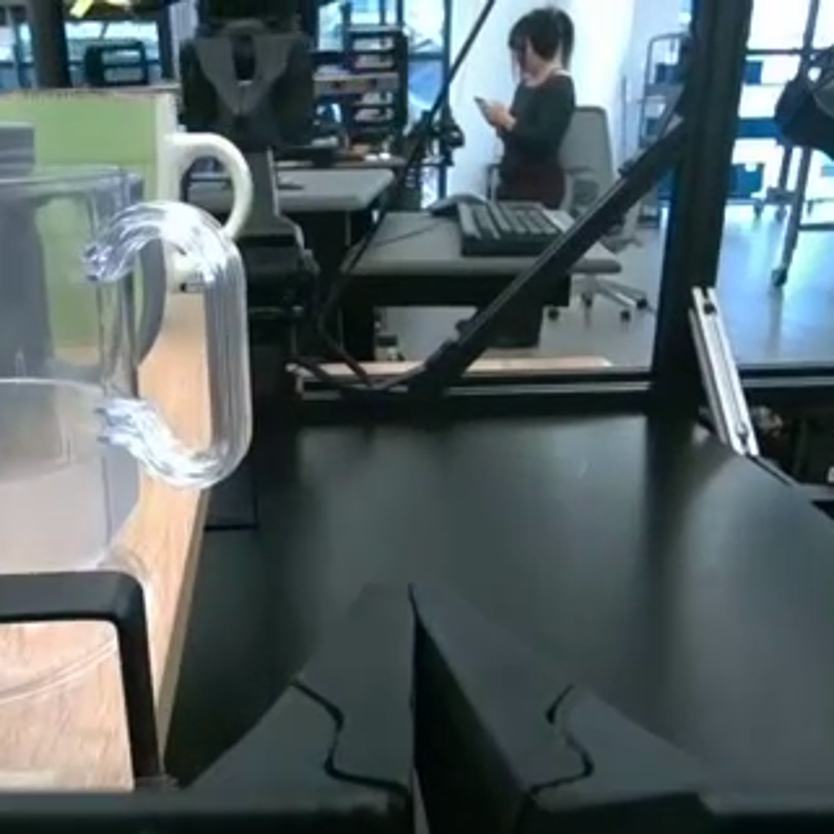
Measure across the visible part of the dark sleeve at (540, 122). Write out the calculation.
Actual span ~ 34.9 cm
Opposite edges: (524, 151), (568, 77)
Span in pixels = sqrt((568 - 524)**2 + (151 - 77)**2) = 86 px
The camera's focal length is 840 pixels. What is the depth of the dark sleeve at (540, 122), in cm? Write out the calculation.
Distance = focal length * actual span / span in pixels = 840 * 34.9 / 86 = 340.9 cm
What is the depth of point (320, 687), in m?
0.074
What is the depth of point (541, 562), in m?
0.484
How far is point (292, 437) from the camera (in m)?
0.682
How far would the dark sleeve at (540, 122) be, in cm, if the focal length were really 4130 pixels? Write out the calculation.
Distance = focal length * actual span / span in pixels = 4130 * 34.9 / 86 = 1676.0 cm
